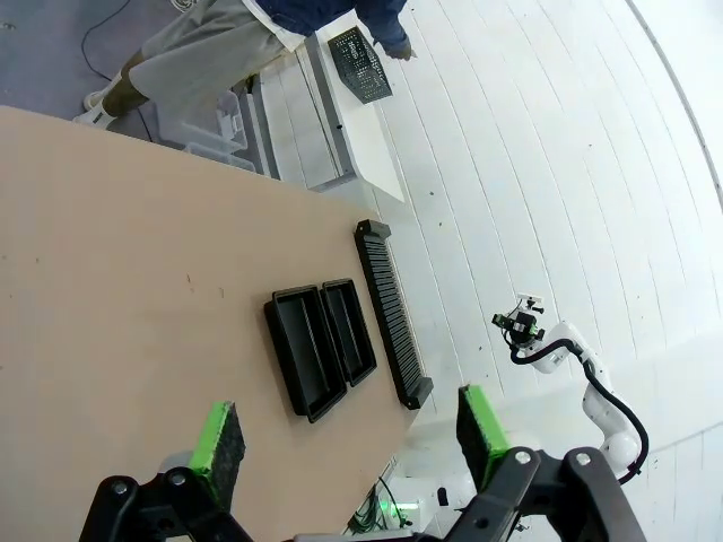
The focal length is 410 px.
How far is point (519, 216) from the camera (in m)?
1.912
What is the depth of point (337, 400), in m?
0.624
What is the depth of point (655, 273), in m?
1.643
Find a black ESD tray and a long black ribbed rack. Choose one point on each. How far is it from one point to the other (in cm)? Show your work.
Black ESD tray: pixel (295, 311), depth ≈ 63.4 cm
Long black ribbed rack: pixel (415, 386), depth ≈ 104.0 cm
Difference in the image plane ≈ 34.1 cm
Depth difference = 104.0 − 63.4 = 40.6 cm
Straight-line distance = √(difference in the image plane² + depth difference²) = √(34.1² + 40.6²) = 53.0 cm
